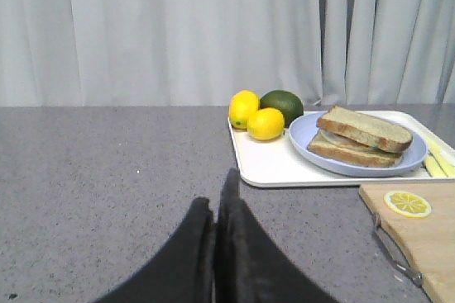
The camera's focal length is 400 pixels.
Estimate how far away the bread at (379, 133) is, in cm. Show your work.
Real size ≈ 14.1 cm
Endpoints: (322, 116), (410, 143)
Apparent size = √((410 − 322)² + (143 − 116)²) = 92 px
Depth = focal length × real size / apparent size = 400 × 14.1 / 92 = 61.3 cm
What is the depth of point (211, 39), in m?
0.85
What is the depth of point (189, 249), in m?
0.09
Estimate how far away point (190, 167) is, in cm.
65.9
